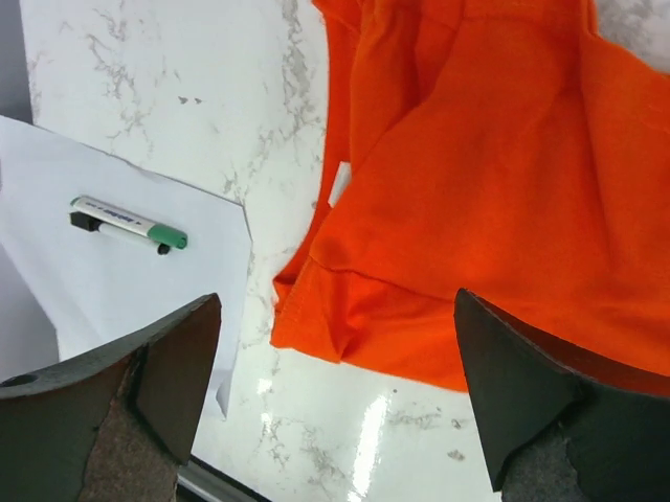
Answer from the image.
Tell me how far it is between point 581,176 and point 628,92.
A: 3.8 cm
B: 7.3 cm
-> A
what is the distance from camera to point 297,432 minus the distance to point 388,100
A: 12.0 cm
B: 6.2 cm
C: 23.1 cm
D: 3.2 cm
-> A
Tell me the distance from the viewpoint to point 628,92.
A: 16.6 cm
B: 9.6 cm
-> A
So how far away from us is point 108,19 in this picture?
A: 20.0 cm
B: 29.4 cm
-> B
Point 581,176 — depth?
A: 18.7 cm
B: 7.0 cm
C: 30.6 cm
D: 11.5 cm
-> A
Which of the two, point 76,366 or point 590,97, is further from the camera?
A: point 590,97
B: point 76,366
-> A
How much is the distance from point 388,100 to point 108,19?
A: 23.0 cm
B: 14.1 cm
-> A
